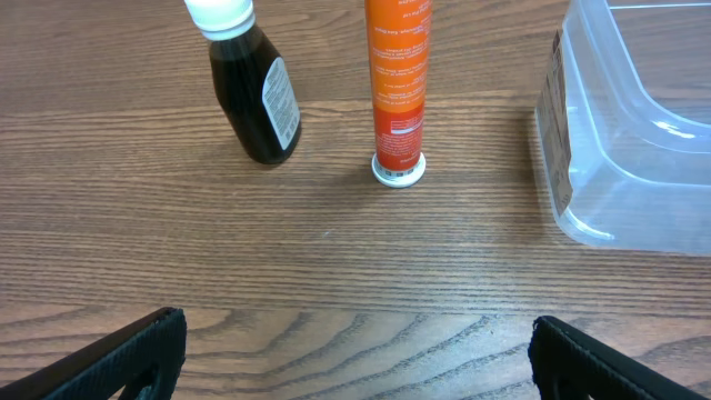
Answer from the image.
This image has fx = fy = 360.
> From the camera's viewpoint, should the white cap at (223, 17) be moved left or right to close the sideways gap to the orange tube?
right
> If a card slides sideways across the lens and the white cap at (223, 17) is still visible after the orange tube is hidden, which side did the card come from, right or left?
right
